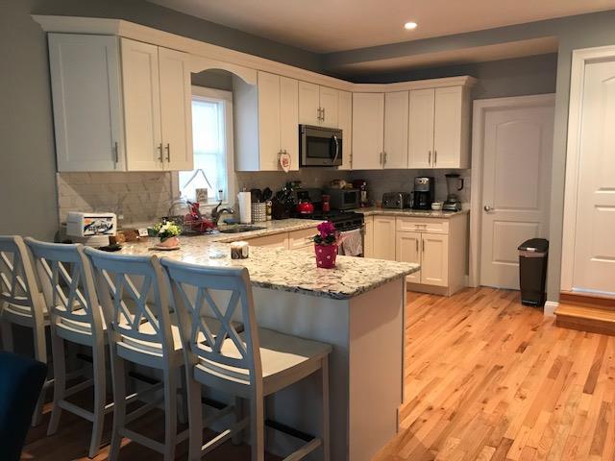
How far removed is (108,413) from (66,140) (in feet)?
5.67

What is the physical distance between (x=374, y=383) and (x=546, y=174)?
3.91m

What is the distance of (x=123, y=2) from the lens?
371 centimetres

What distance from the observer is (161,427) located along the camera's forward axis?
9.07ft

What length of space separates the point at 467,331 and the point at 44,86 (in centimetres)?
370

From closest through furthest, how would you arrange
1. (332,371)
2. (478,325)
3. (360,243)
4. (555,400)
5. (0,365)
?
(0,365) → (332,371) → (555,400) → (478,325) → (360,243)

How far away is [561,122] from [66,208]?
4066mm

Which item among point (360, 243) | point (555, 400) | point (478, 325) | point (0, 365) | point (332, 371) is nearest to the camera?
point (0, 365)

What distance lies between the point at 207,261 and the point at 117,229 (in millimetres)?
1093

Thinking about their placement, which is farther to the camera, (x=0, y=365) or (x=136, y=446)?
(x=136, y=446)

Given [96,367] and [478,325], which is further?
[478,325]

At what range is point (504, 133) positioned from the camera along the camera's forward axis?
557cm

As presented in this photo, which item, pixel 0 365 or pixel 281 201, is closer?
pixel 0 365

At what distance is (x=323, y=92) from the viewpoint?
5.26 m

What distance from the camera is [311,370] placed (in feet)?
6.91

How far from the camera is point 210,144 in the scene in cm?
455

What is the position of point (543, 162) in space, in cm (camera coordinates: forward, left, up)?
(539, -250, 72)

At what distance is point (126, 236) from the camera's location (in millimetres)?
3512

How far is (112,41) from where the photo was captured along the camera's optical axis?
3250 mm

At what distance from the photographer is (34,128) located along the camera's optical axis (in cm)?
321

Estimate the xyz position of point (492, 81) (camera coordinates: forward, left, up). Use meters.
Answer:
(5.50, -2.00, 1.62)

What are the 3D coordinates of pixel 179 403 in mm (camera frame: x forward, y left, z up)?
(2812, 709, -959)

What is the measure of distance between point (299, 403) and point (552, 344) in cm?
258
